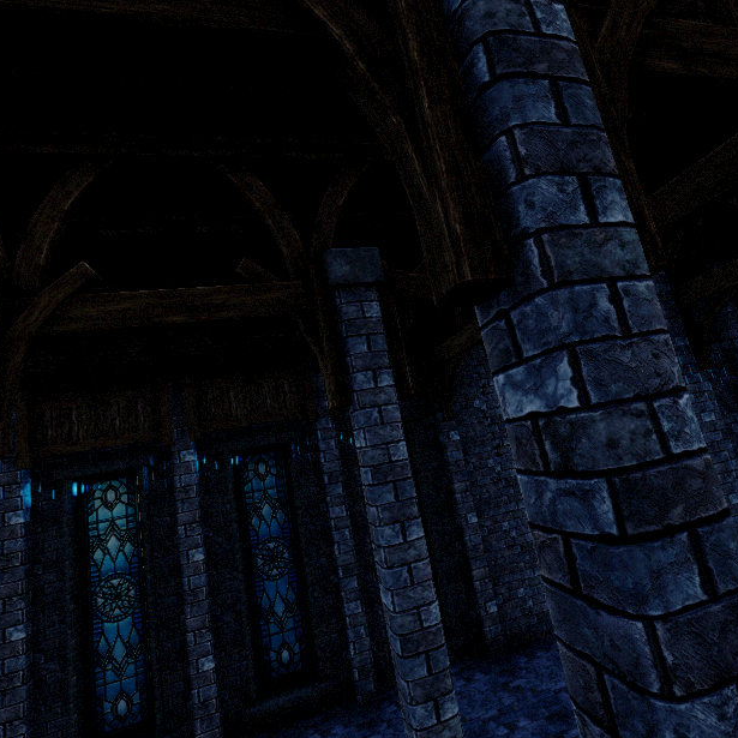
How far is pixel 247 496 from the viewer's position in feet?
27.7

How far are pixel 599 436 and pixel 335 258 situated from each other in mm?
3690

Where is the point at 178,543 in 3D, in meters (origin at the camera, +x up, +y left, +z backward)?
(-3.55, 3.87, -7.72)

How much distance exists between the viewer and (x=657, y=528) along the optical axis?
1135mm

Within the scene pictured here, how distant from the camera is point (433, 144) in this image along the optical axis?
4.72ft

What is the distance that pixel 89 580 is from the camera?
742cm

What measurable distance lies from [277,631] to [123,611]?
10.0 feet

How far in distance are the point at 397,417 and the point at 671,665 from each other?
323 cm

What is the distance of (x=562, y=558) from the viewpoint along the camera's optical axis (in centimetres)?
134

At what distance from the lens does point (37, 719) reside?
6.59 meters

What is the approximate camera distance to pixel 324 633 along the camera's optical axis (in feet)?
26.1

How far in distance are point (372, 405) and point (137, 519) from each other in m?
6.64

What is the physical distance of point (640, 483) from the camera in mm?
1162

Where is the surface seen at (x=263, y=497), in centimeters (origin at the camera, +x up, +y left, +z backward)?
(-288, 236, -851)

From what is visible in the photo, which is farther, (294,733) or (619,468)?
(294,733)

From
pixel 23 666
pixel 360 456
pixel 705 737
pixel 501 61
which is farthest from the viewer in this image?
pixel 23 666

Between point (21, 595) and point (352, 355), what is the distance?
25.3 ft

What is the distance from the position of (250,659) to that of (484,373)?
8148 mm

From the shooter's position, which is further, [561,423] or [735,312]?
[735,312]

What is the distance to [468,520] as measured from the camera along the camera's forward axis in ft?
29.4

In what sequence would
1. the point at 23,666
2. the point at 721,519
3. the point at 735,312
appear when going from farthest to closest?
the point at 735,312, the point at 23,666, the point at 721,519

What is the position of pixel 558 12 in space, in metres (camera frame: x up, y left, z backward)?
(1.43, -0.76, -1.58)

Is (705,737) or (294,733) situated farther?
(294,733)
